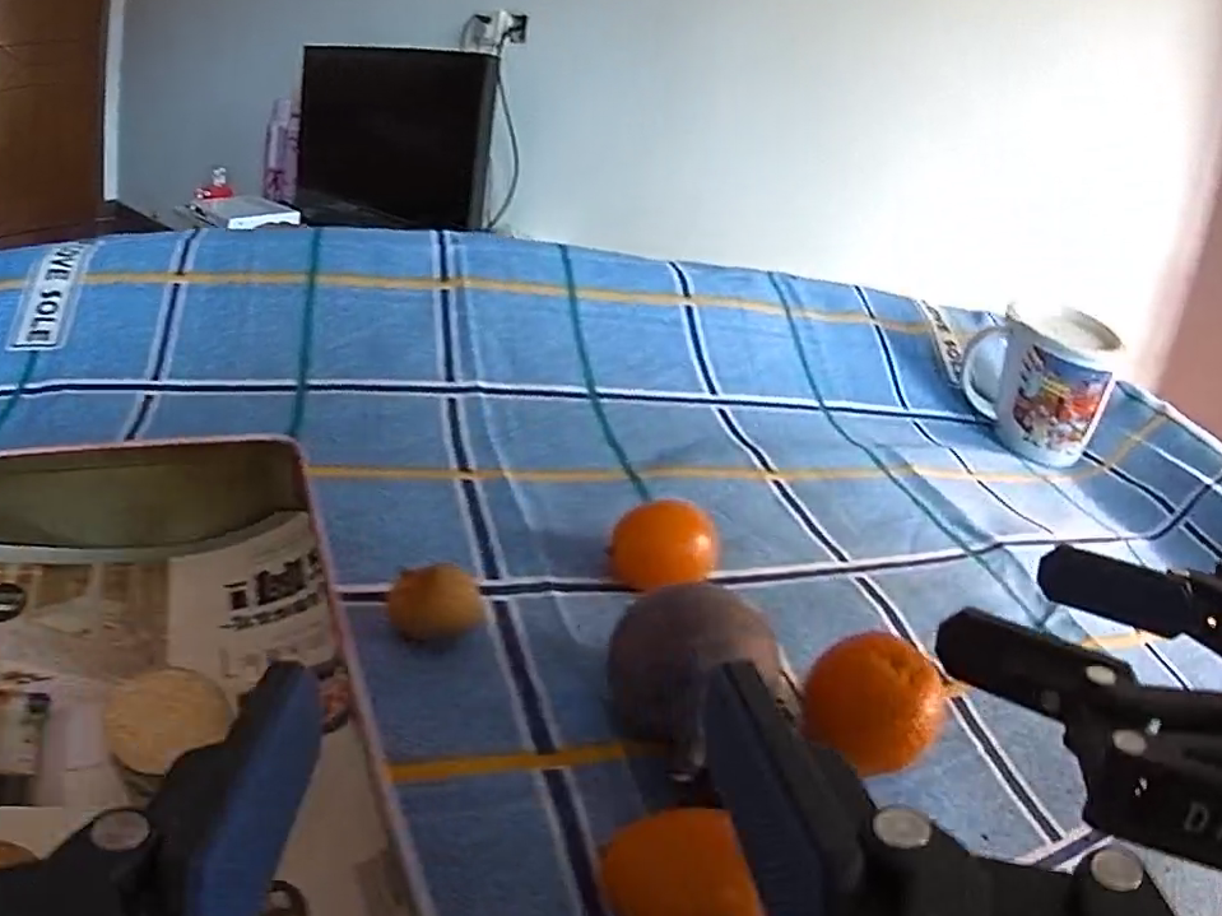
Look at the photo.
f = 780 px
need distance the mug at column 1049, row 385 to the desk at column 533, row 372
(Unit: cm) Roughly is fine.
Approx. 35 cm
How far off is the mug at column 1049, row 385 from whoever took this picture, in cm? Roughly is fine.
Approx. 43 cm
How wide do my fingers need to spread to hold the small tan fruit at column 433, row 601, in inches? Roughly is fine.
Approx. 1 in
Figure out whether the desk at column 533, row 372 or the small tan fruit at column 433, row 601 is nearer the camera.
The small tan fruit
